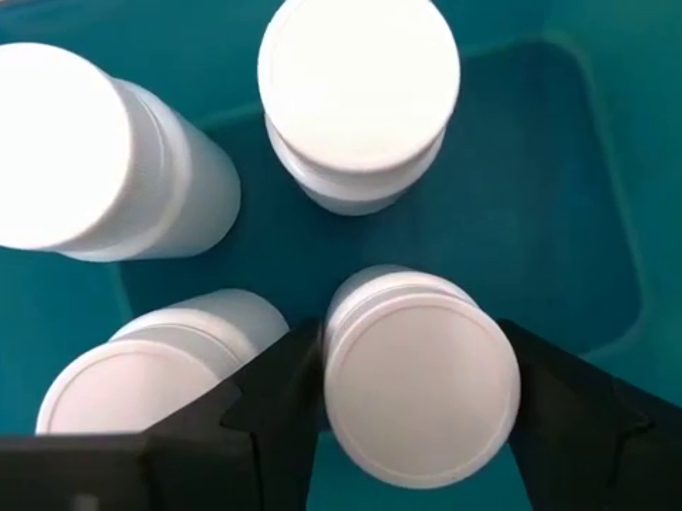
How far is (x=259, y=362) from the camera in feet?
0.265

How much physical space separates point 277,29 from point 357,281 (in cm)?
6.5

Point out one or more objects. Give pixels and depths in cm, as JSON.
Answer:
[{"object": "basket", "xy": [590, 169], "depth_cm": 14.9}]

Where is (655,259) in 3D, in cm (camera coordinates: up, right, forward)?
(-0.1, 10.6, 14.9)

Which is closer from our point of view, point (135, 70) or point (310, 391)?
point (310, 391)

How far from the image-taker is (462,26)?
0.145m

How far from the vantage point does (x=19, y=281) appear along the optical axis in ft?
0.502

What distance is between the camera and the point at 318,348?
0.093 meters

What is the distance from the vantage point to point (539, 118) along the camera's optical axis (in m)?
0.148

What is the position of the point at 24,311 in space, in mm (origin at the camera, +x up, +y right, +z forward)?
(-18, -102, 153)

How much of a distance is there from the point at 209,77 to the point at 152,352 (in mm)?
100

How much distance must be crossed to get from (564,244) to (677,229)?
0.039 meters

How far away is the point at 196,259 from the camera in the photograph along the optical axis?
0.152 meters

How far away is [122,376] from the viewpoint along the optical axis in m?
0.082

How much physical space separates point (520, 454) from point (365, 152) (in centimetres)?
6.4

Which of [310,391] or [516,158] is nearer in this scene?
[310,391]

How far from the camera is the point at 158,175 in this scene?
0.089 m
